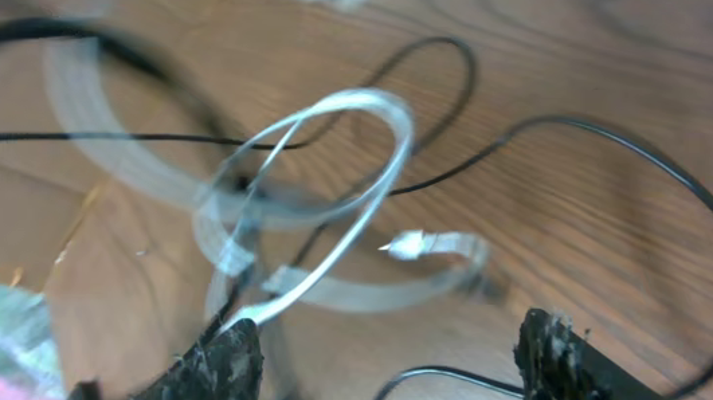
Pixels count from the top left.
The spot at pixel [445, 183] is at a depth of 0.364 metres.
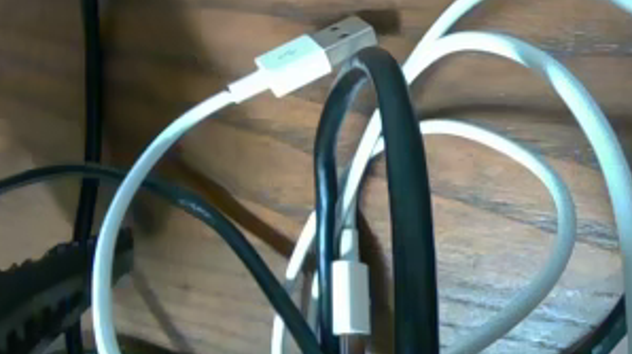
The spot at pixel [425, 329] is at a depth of 0.083 metres.
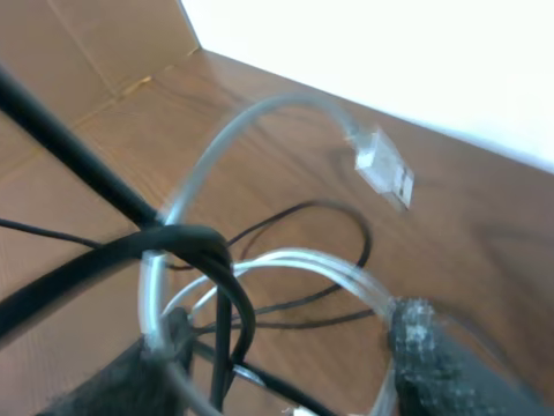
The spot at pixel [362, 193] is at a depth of 0.421 metres.
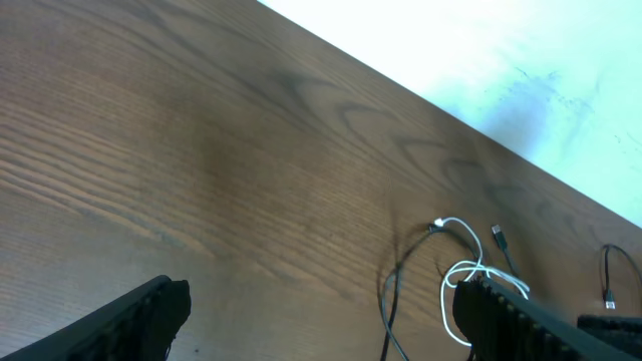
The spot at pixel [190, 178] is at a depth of 0.370 metres.
